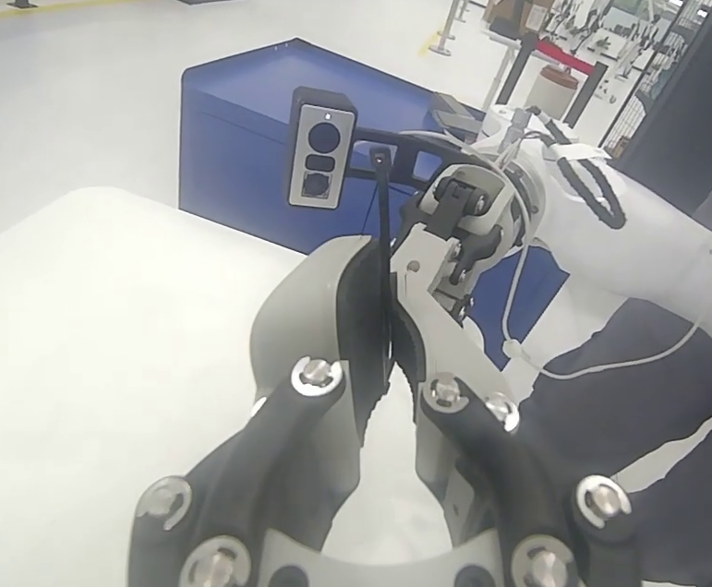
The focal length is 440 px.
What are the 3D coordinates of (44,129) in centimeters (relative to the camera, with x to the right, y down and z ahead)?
(-135.9, -71.4, 195.1)

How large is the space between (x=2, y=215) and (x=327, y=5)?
459.3cm

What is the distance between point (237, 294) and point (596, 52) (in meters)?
5.270

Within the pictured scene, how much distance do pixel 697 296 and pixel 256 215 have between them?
0.588m

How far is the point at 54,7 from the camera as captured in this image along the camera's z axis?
10.235ft

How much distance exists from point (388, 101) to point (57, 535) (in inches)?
31.27

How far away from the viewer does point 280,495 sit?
7.4cm

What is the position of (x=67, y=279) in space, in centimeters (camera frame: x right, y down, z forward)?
(-31.6, -1.6, 49.9)

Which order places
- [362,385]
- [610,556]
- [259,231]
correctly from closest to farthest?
[610,556]
[362,385]
[259,231]

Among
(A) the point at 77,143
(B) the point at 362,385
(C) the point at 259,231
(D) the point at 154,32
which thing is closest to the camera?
(B) the point at 362,385

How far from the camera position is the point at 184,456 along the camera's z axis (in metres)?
0.392

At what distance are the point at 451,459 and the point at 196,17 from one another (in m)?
4.545

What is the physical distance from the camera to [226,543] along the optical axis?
6.3 centimetres

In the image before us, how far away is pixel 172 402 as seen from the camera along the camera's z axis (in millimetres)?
425

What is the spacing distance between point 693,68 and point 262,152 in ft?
5.625

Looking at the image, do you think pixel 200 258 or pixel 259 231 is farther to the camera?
pixel 259 231

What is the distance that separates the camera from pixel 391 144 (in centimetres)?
28.3

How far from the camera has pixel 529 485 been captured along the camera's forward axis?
7.0 cm

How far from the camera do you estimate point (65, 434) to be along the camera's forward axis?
380mm

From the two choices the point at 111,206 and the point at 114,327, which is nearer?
the point at 114,327

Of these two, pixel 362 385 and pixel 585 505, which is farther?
pixel 362 385

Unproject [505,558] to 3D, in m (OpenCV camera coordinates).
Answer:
(0.021, 0.037, 0.061)

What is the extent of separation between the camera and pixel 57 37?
2727 millimetres
